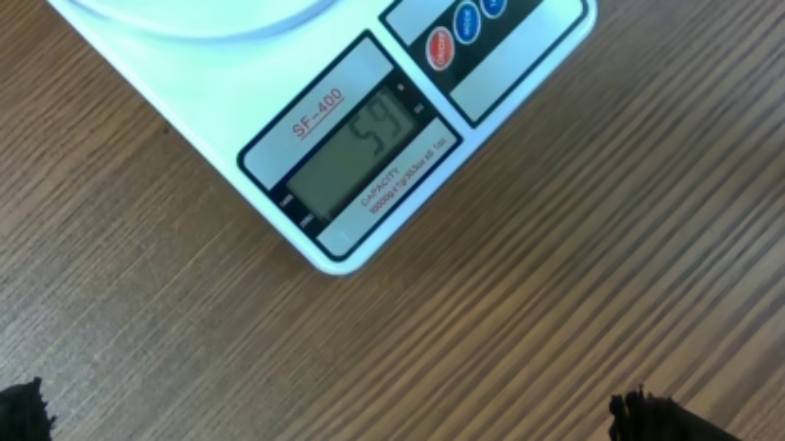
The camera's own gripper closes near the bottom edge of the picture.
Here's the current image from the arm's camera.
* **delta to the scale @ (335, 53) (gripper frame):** left by 0.00 meters; up by 0.02 meters; forward by 0.15 meters
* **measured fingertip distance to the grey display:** 0.14 meters
